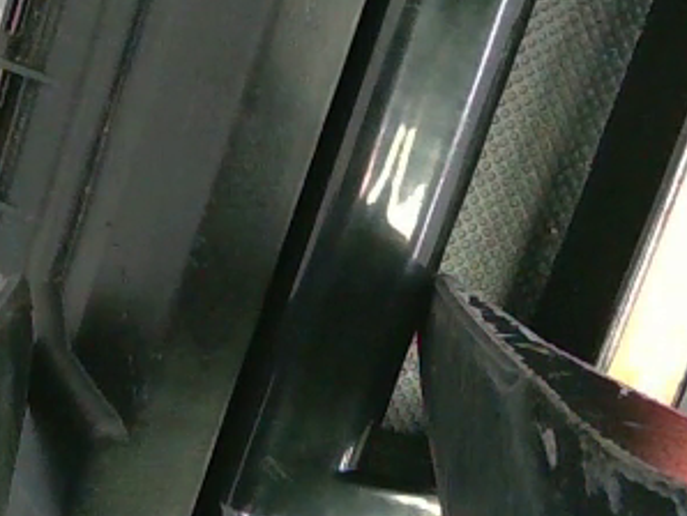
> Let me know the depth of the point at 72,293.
0.151 metres
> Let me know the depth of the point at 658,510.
0.069 metres
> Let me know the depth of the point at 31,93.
0.180 metres
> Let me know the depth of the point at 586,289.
0.161 metres
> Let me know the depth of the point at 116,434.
0.133 metres
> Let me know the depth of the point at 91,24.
0.162 metres
